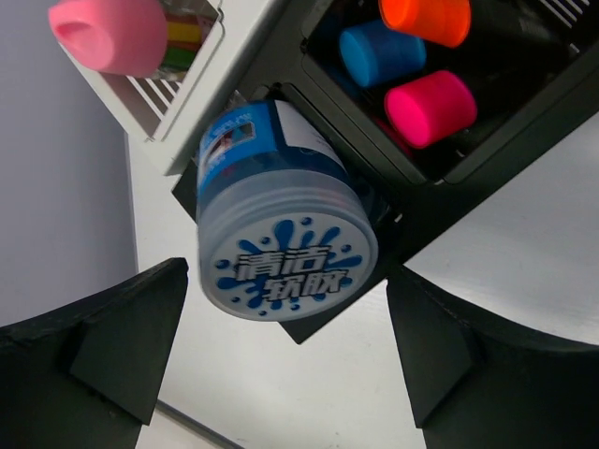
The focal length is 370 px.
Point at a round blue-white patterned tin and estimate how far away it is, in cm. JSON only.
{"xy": [287, 240], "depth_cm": 11.8}
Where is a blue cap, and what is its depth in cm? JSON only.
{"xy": [379, 55], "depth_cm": 14.8}
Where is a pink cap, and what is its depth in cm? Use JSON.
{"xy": [433, 107], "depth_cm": 13.7}
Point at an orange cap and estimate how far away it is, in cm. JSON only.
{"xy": [437, 21], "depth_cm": 13.8}
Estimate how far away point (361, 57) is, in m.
0.148
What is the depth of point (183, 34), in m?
0.196
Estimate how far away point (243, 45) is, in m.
0.154
